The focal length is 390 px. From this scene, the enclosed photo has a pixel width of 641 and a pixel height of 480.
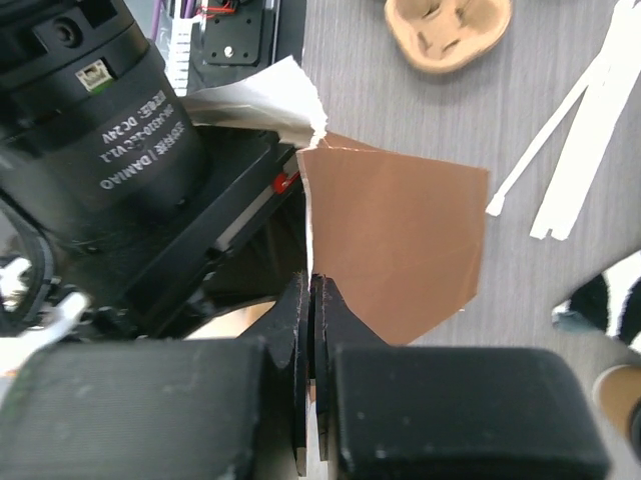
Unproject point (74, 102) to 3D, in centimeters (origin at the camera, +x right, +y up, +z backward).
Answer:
(-5.8, 3.2, -9.2)

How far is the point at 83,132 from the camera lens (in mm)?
95

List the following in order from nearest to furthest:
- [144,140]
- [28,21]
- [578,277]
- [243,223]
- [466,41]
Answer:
[28,21], [144,140], [243,223], [466,41], [578,277]

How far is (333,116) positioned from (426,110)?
0.344ft

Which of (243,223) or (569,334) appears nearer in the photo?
(243,223)

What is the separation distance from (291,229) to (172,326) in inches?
2.89

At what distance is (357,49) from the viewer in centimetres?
44.8

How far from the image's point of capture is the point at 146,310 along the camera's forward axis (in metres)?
0.109

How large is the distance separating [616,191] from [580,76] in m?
0.126

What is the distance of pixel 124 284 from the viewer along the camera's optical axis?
103 mm

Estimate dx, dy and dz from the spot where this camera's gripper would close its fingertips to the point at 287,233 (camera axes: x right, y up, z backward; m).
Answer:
(-0.013, 0.021, -0.033)

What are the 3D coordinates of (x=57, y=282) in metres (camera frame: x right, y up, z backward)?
(-0.075, -0.012, -0.109)

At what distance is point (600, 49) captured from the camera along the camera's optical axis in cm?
40.3

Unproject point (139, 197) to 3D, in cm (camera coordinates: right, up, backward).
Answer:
(-5.1, 1.2, -10.9)

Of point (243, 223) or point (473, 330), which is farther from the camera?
point (473, 330)

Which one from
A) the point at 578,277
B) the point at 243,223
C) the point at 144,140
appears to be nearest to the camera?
the point at 144,140

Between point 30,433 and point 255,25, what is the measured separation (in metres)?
0.509

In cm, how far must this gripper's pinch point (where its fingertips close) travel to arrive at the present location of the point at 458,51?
33.2

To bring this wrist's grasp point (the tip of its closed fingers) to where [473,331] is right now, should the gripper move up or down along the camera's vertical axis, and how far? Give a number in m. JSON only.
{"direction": "down", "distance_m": 0.083}

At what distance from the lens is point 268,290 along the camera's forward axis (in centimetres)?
18.3

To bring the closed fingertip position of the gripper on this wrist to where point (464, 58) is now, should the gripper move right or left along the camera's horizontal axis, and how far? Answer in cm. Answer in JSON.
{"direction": "right", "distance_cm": 14.0}

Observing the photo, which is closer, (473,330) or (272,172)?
(272,172)

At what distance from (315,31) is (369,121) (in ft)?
0.411

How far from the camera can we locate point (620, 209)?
0.402 metres

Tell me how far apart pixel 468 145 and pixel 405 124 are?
7.3cm

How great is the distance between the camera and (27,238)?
0.360ft

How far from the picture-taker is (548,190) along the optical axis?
41.0cm
